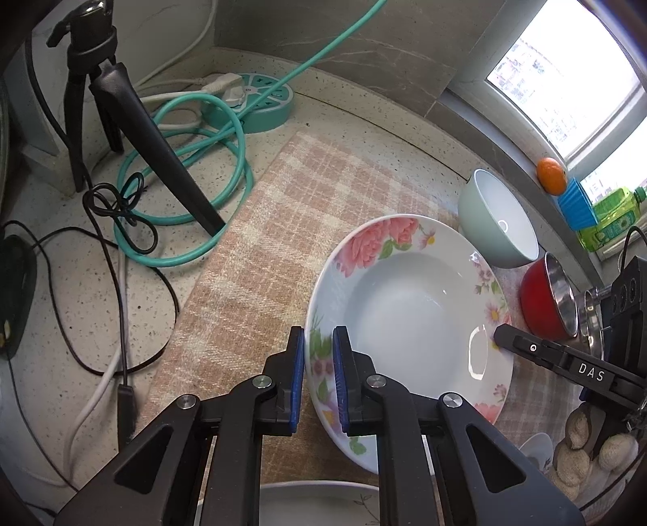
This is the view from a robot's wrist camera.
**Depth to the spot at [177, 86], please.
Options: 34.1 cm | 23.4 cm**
23.4 cm

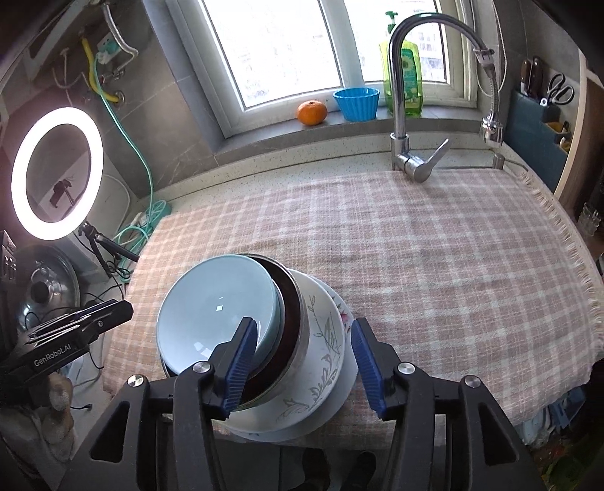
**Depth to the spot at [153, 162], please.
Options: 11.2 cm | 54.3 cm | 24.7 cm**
54.3 cm

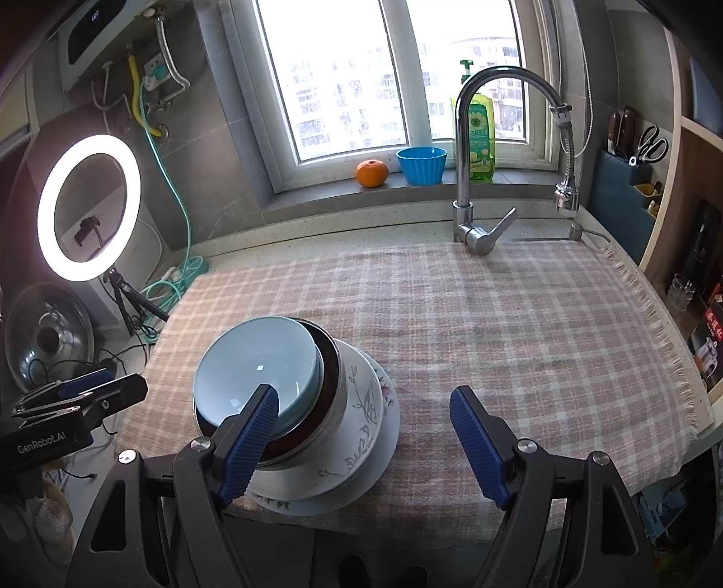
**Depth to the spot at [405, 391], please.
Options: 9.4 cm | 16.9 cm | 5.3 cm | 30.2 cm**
30.2 cm

